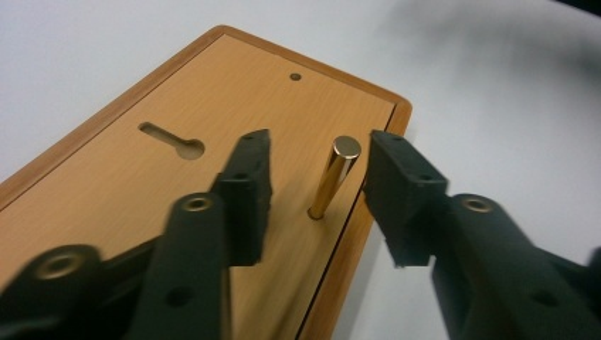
Which of these two is further from the camera: the short brass pin located at (336, 176), pixel (116, 177)?
=> pixel (116, 177)
Which object has the greater depth, pixel (321, 38) or pixel (95, 157)?
=> pixel (321, 38)
When you look at this photo, can you tell me which of the two, pixel (77, 206) or pixel (319, 46), is positioned farther away from the camera that took it?
=> pixel (319, 46)
Who's closer to the camera, pixel (302, 230) or pixel (126, 312)?
=> pixel (126, 312)
How far apart are pixel (319, 46) and pixel (321, 38) in real space, point to point? I need it in millimetres. No need to be exact. Write numbers in words.
=> ten millimetres
How far is the short brass pin located at (336, 176) to pixel (302, 230)? I need it in millimetres. No need to be exact. Write numbers in words.
=> thirty-five millimetres
